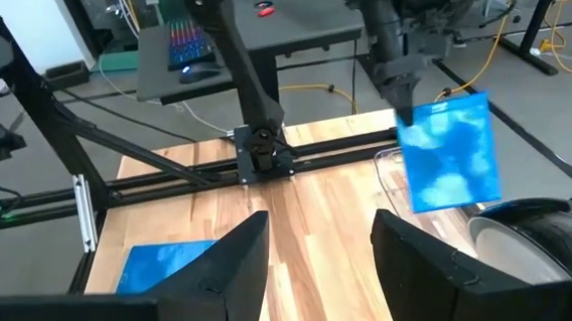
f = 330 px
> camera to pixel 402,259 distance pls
79 millimeters from the camera.
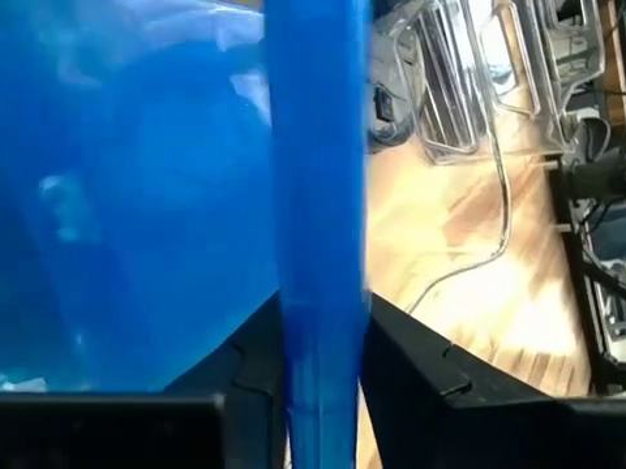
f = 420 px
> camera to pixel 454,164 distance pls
439 millimeters from the camera.
